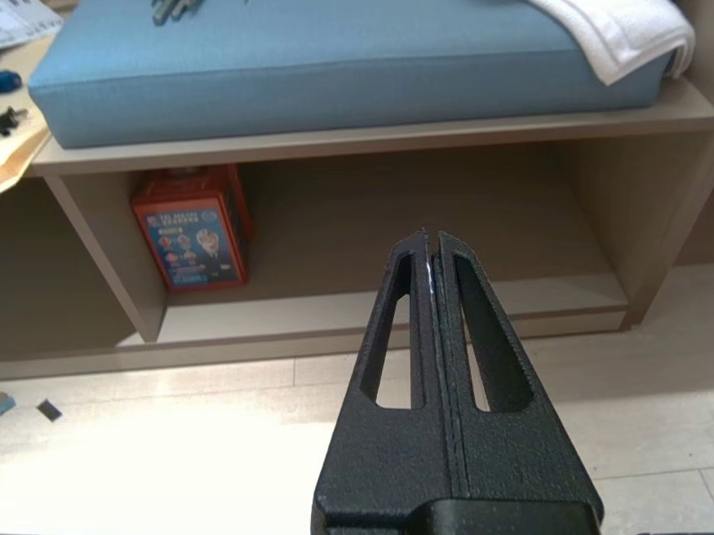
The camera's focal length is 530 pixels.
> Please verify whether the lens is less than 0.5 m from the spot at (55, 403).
nope
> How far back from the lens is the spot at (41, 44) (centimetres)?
80.4 cm or so.
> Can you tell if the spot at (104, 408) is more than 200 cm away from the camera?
nope
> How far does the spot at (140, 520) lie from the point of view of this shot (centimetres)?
It's roughly 74.4 cm from the lens.
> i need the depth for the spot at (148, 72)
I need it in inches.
Somewhere near 22.5 in.
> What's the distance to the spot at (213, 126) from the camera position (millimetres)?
Its depth is about 611 mm.
